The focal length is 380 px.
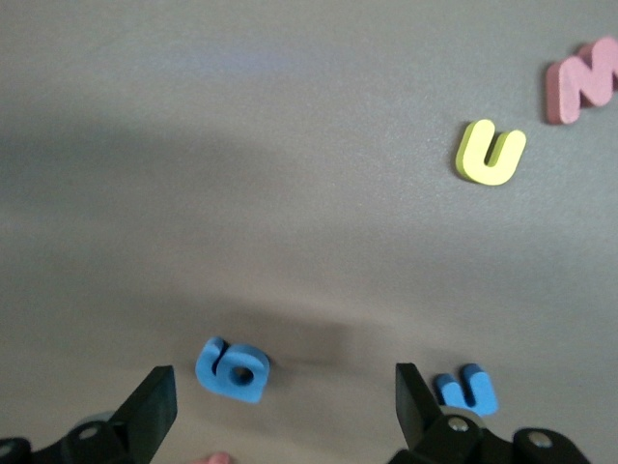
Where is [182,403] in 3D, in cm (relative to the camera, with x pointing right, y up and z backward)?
(-6.3, -8.3, -18.1)

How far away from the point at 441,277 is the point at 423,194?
0.040 meters

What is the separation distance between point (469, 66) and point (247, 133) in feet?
0.318

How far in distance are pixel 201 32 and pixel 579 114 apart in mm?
163

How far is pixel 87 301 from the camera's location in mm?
169

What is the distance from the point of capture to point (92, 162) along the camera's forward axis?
15.7cm

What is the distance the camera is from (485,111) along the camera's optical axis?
15.9 cm

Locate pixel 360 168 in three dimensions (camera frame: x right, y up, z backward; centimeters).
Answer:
(2.1, 2.8, -16.1)

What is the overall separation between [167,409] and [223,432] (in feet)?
0.189

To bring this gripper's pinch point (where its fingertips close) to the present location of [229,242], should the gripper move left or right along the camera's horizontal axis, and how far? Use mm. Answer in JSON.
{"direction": "left", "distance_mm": 25}

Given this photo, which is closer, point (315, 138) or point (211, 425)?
point (315, 138)

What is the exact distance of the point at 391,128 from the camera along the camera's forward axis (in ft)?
0.520

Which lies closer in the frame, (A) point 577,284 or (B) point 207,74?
(B) point 207,74

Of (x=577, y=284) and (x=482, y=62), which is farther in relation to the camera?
(x=577, y=284)

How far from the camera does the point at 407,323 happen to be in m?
0.177

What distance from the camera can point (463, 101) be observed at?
0.157m

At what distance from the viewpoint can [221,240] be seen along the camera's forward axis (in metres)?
0.165

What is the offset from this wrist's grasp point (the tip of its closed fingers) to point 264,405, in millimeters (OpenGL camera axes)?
(-12, -25, -19)

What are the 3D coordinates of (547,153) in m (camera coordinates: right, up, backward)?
(0.104, 0.035, -0.163)

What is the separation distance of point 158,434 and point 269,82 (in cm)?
14.0

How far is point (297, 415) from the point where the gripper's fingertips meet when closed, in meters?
0.037

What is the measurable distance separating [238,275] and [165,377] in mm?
51

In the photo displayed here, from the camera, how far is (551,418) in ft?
0.624

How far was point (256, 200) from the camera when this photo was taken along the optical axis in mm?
163

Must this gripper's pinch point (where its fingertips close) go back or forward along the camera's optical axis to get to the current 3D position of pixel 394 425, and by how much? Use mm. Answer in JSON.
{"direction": "forward", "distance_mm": 24}
